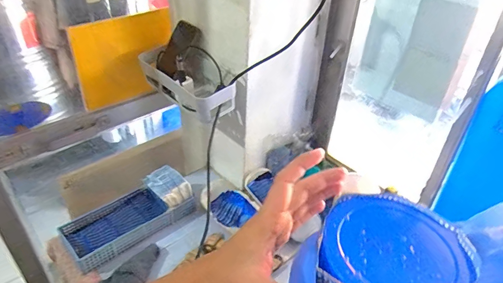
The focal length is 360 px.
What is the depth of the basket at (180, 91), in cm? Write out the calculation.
Edge pixels: (138, 56), (234, 108)
True size ≈ 25.1 cm
Size in pixels = √((234 - 138)² + (108 - 56)²) = 109 px
Distance from the camera = focal length × true size / size in pixels = 360 × 25.1 / 109 = 82.9 cm
